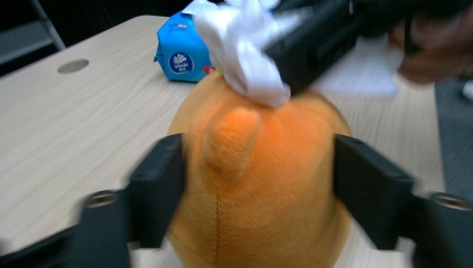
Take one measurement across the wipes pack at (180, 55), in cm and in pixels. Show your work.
Real size ≈ 8.1 cm
Endpoints: (165, 22), (193, 81)
Size in the image = sqrt((193 - 165)^2 + (81 - 22)^2) = 65 px
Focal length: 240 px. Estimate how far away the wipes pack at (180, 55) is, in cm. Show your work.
Distance = focal length * real size / size in the image = 240 * 8.1 / 65 = 29.9 cm
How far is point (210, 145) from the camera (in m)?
0.07
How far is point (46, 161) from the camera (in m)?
0.25
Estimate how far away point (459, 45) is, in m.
0.13
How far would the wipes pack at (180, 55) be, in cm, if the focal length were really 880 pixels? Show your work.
Distance = focal length * real size / size in the image = 880 * 8.1 / 65 = 109.7 cm
